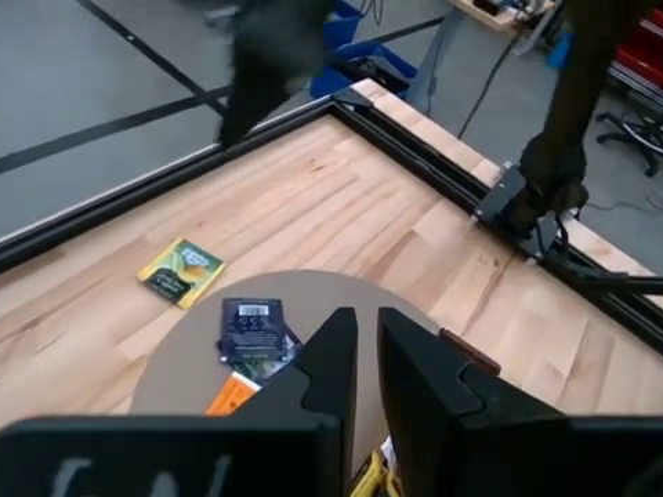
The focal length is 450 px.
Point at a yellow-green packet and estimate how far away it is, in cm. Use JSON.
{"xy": [183, 269], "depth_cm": 48.9}
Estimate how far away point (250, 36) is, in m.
0.266
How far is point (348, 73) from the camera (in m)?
2.303
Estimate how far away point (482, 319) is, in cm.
58.4
